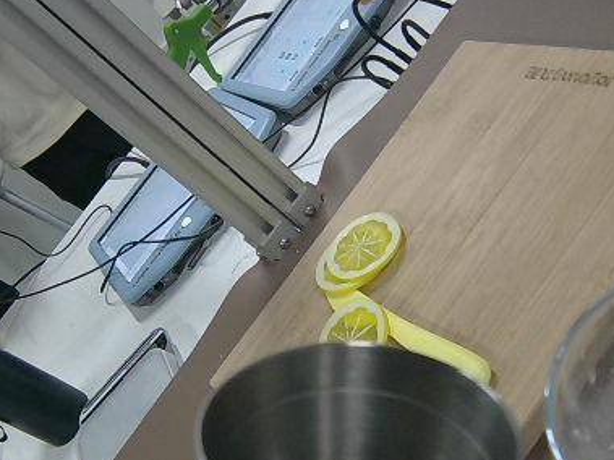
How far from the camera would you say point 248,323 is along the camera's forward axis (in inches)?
23.11

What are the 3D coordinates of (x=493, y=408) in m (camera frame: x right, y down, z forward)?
(0.044, 0.043, 0.180)

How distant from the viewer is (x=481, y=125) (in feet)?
1.708

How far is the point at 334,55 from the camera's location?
2.998ft

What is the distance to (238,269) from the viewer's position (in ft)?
2.756

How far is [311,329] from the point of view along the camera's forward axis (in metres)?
0.514

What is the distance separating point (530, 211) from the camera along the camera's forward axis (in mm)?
448

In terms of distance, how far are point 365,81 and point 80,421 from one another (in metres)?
0.505

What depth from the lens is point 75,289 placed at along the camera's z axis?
3.584ft

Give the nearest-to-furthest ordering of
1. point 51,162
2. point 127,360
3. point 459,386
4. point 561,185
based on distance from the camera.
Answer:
point 459,386
point 561,185
point 127,360
point 51,162

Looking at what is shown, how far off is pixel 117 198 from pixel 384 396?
3.376 feet

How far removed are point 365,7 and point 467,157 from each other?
47.0 cm

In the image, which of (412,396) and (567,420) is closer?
(567,420)

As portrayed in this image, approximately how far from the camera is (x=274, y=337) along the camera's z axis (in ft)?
1.754

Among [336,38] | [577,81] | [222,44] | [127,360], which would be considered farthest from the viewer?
[222,44]

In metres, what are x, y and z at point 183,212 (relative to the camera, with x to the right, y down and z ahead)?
(-0.153, -0.021, 0.932)

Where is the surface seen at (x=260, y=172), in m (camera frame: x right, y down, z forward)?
(-0.036, -0.044, 0.578)

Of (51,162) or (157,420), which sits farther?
(51,162)

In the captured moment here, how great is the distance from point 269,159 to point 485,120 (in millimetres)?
162

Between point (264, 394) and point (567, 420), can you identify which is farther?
point (264, 394)

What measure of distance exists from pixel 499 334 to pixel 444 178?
0.138 m

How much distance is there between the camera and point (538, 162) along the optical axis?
46.7cm

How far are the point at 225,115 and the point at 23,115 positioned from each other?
1018 millimetres
